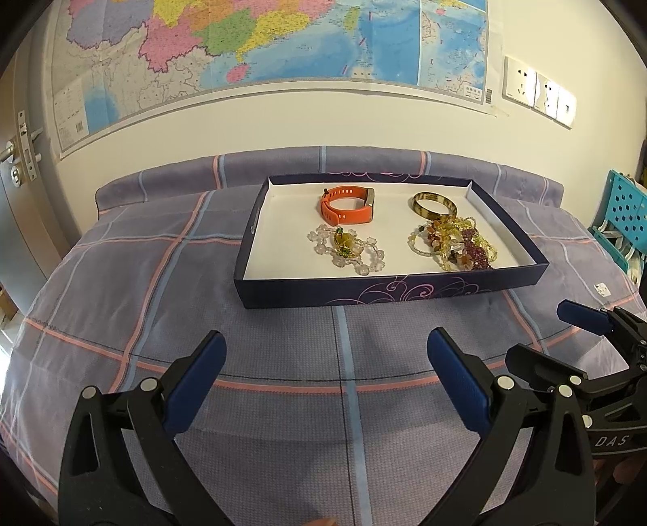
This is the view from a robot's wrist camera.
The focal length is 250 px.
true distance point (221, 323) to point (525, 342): 250 millimeters
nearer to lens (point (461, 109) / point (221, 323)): Point (221, 323)
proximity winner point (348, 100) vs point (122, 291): Point (122, 291)
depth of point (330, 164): 365 millimeters
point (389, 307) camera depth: 188 millimeters
